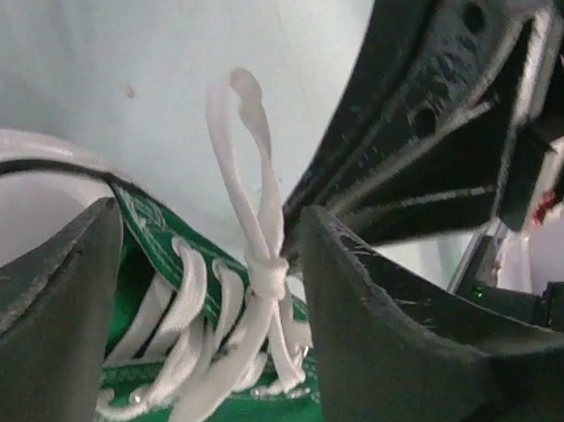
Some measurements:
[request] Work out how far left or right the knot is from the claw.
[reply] 20 mm to the right
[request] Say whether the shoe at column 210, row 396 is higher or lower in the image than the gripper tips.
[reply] lower
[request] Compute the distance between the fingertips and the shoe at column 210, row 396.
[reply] ~68 mm
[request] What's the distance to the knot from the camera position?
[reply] ~186 mm
